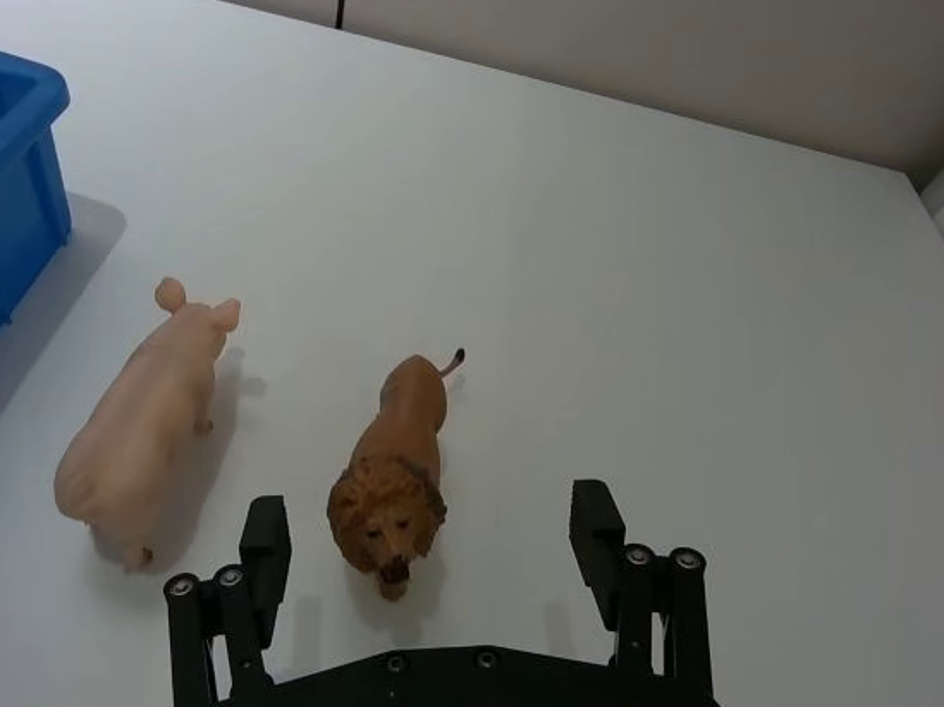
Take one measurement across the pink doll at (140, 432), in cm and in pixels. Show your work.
Real size: about 8.1 cm
Endpoints: (95, 534), (199, 303)
Size in the image = sqrt((199 - 95)^2 + (534 - 303)^2) = 253 px
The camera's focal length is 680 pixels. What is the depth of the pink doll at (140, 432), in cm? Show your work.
Distance = focal length * real size / size in the image = 680 * 8.1 / 253 = 21.8 cm
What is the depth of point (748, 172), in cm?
43.4
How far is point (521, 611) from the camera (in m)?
0.230
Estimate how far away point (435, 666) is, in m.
0.110
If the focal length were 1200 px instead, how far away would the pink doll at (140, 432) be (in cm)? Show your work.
Distance = focal length * real size / size in the image = 1200 * 8.1 / 253 = 38.4 cm
